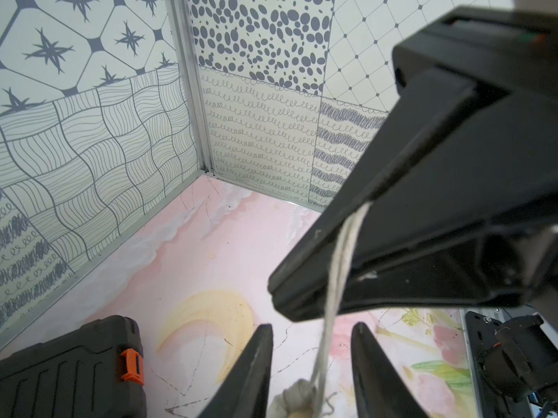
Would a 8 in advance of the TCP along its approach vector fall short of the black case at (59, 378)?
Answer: no
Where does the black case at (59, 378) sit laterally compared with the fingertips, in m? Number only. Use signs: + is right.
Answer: -0.295
